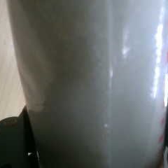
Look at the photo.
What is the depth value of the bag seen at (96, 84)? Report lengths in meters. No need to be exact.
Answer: It's 0.05 m away.
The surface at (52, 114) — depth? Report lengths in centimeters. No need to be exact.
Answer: Depth: 6 cm.
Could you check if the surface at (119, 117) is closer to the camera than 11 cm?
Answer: Yes
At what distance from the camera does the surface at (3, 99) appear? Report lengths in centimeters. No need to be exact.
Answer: It's about 24 cm away.
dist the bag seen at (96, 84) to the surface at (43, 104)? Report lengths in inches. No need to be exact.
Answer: Just about 1 in.
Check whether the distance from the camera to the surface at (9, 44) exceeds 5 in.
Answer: Yes
